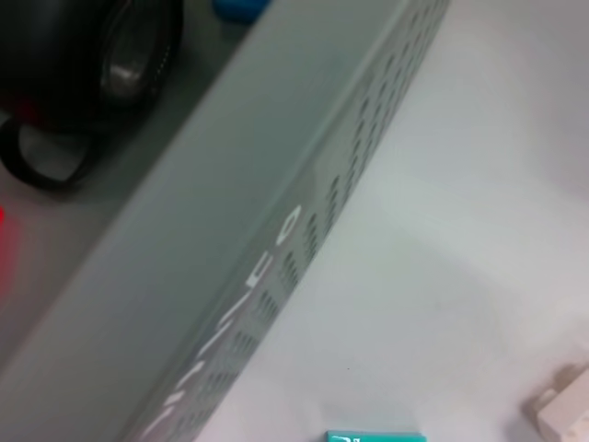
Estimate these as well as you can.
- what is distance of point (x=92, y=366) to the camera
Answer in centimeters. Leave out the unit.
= 4.2
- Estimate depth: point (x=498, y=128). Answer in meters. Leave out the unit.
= 0.208
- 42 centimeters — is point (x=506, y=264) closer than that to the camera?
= Yep
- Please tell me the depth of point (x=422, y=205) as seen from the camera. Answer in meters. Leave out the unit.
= 0.203
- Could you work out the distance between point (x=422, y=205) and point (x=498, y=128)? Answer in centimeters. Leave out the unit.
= 4.1
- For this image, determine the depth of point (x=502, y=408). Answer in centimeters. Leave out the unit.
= 18.8
